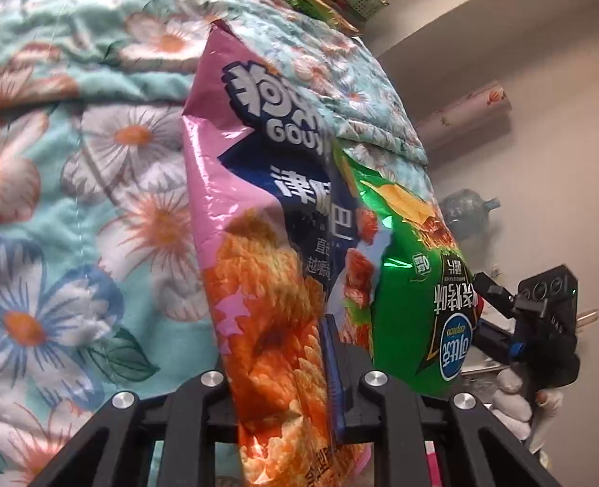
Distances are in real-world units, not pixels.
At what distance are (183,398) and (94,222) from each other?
90 mm

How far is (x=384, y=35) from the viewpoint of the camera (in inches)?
44.18

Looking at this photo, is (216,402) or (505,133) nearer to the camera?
(216,402)

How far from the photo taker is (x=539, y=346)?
19.5cm

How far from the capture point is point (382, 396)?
0.231 feet

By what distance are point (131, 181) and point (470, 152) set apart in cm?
184.1

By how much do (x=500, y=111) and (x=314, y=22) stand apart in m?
1.401

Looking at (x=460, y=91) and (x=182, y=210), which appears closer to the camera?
(x=182, y=210)

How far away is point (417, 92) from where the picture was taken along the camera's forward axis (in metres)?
1.624

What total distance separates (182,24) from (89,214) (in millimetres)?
166

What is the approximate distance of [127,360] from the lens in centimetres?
10.3

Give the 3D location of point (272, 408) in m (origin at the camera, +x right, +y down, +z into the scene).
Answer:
(-0.007, 0.045, 0.072)

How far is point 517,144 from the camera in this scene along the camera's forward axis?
4.225 ft

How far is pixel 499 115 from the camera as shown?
1217 mm

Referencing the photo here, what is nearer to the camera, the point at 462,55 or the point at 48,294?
the point at 48,294

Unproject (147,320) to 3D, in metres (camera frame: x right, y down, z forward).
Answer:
(-0.067, 0.034, 0.115)

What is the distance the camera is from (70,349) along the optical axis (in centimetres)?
8.7
